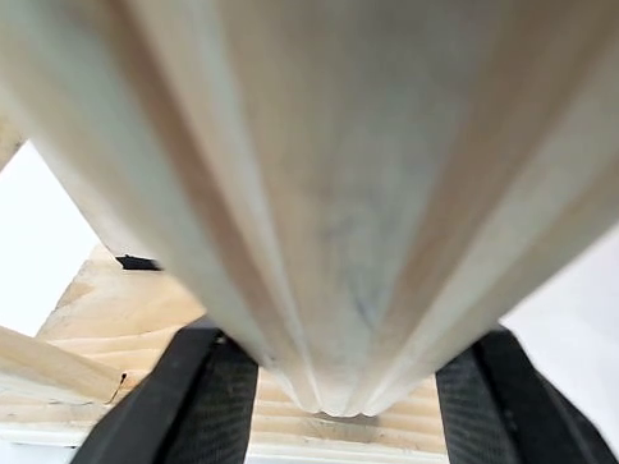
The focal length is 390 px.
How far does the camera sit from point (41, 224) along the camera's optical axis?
1.018 feet

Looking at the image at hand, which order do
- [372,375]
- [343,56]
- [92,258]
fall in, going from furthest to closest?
[92,258], [372,375], [343,56]

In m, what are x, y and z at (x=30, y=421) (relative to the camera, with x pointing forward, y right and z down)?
(0.174, -0.125, 0.085)

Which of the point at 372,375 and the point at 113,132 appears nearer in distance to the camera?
the point at 113,132

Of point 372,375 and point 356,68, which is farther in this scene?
point 372,375

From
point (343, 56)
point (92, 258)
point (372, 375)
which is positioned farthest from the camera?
point (92, 258)

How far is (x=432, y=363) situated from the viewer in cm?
7.1

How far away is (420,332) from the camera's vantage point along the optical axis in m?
0.062

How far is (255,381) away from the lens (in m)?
0.084

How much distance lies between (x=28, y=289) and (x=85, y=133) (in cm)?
27.5

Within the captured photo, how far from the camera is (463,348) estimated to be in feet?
0.219

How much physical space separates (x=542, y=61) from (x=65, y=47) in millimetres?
45

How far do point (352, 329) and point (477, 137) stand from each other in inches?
1.41

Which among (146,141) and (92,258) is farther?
(92,258)

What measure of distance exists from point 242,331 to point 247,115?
0.041 metres

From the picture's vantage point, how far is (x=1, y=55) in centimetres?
4.3

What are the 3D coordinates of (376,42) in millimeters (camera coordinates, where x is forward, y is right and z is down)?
(36, 6, -17)

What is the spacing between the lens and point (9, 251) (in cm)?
29.2

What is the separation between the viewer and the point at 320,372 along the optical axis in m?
0.078

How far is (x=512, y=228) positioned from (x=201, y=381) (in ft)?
0.173

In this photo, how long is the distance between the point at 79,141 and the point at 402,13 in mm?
37

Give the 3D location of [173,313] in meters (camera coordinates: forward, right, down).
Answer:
(0.208, -0.072, 0.044)

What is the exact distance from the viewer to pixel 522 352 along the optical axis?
64 millimetres
